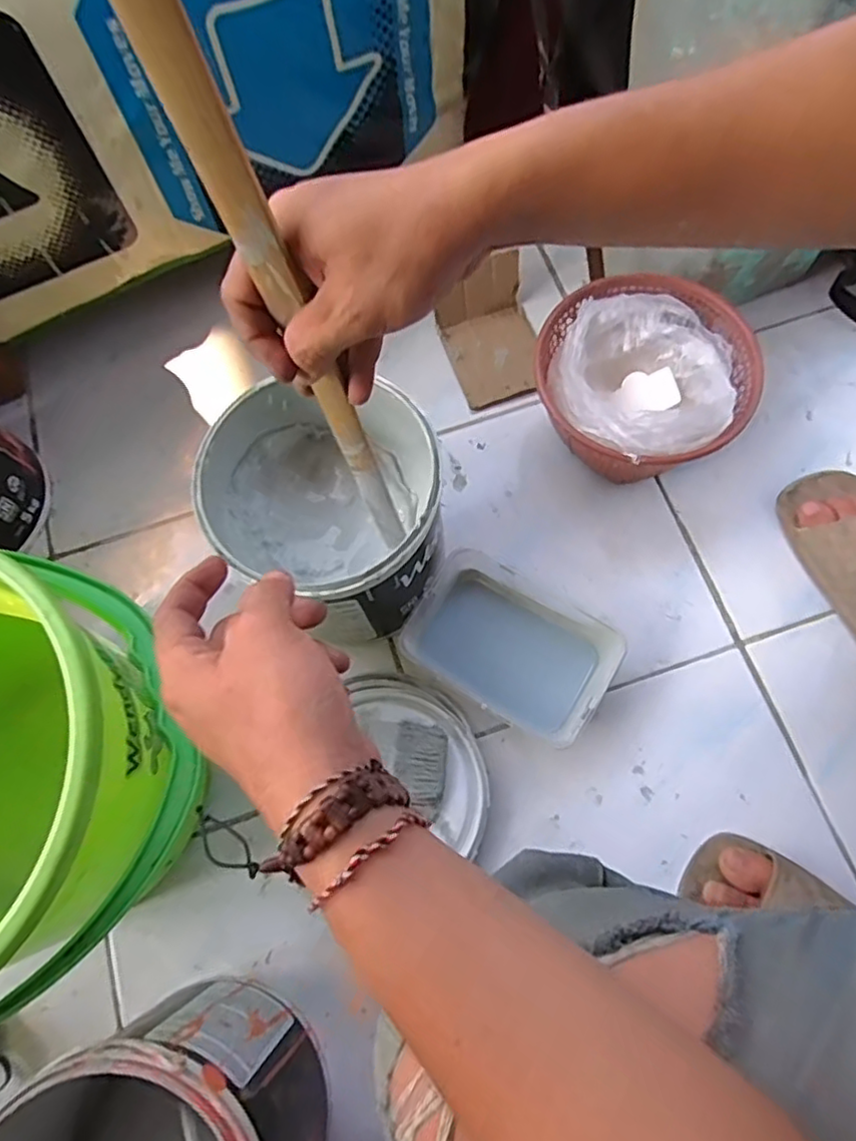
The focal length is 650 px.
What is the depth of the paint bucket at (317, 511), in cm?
54.0
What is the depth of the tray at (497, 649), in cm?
57.5
